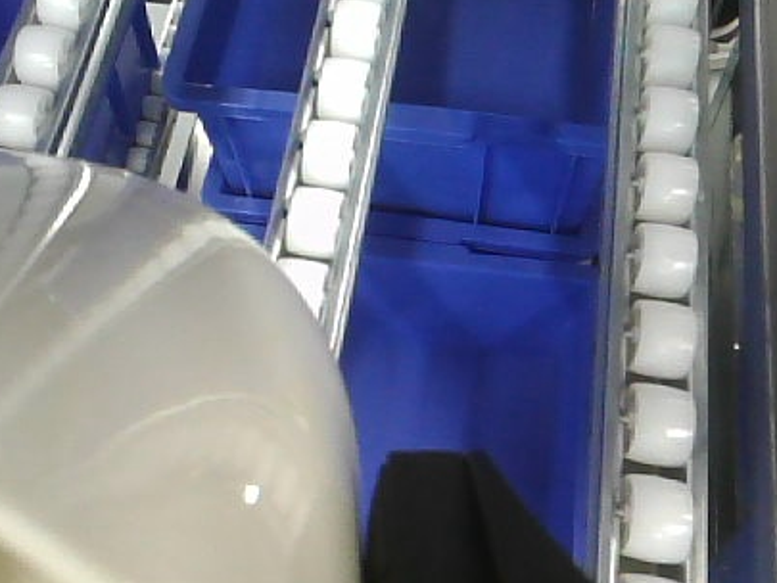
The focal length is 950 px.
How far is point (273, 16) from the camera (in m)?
0.796
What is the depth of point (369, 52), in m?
0.452
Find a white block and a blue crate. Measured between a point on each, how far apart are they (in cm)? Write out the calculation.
White block: pixel (664, 332), depth ~ 37.4 cm
Blue crate: pixel (501, 89), depth ~ 82.3 cm
Offset across the image ~ 17.8 cm
Depth offset = 82.3 - 37.4 = 44.9 cm
Straight-line distance = sqrt(offset across the image**2 + depth offset**2) = sqrt(17.8**2 + 44.9**2) = 48.3 cm
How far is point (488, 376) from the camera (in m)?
0.880
